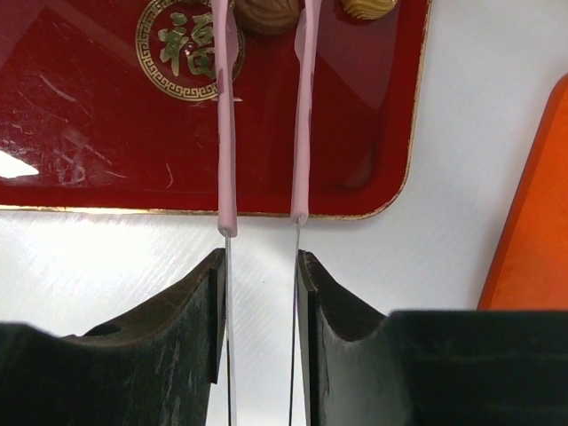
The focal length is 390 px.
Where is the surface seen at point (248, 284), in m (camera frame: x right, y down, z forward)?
(-0.022, 0.044, 0.236)

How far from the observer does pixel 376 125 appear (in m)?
0.223

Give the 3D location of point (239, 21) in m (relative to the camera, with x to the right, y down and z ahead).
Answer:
(-0.023, -0.098, 0.196)

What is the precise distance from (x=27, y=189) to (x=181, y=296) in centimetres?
15.2

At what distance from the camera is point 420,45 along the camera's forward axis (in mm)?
202

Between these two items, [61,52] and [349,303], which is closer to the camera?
[349,303]

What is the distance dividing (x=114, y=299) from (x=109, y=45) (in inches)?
5.50

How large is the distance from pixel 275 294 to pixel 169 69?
0.142 m

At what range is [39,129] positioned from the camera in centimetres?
19.4

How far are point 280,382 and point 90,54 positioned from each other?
22.4 cm

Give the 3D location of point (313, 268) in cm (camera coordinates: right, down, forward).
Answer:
(0.9, 1.7, 11.8)

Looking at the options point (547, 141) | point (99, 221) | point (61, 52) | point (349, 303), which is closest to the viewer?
point (349, 303)

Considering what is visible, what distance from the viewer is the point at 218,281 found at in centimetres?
11.6

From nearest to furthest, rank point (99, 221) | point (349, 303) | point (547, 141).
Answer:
point (349, 303), point (99, 221), point (547, 141)

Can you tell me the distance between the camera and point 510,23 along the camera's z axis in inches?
8.83

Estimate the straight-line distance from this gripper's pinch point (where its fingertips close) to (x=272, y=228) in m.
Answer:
0.082

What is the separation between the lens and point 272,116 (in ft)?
0.697

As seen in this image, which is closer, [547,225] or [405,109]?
[405,109]

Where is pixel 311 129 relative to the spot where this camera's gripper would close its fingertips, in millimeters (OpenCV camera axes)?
(24, -65, 69)

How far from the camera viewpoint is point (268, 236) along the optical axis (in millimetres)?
231

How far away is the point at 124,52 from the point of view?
0.192 m

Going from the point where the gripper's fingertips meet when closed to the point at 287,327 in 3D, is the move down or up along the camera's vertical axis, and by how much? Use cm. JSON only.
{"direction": "down", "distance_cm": 5.5}

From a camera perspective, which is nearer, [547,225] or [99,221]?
[99,221]

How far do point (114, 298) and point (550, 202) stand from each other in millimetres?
284

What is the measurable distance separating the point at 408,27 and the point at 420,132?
5.9 centimetres

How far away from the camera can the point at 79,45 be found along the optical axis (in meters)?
0.188

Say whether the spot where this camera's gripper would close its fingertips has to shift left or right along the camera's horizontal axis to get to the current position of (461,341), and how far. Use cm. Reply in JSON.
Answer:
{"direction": "right", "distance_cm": 2.3}
